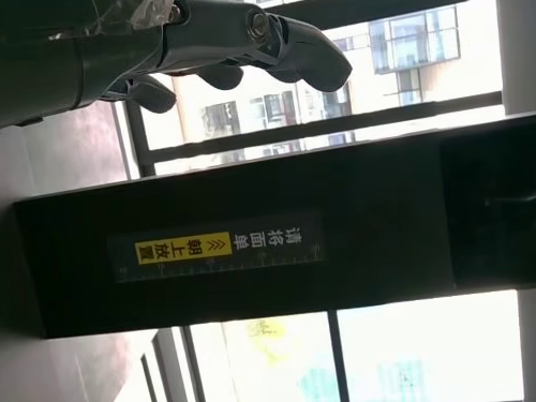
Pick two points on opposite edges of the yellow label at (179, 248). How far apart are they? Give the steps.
True size ≈ 8.3 cm
Endpoints: (136, 253), (231, 243)
Size in pixels = √((231 − 136)² + (253 − 243)²) = 96 px
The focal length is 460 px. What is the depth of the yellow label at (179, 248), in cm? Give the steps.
Distance = focal length × true size / size in pixels = 460 × 8.3 / 96 = 39.8 cm
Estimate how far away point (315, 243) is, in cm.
37.4
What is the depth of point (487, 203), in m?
0.345
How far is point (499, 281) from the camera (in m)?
0.352
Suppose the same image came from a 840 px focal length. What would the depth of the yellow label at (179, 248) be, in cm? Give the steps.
Distance = focal length × true size / size in pixels = 840 × 8.3 / 96 = 72.6 cm
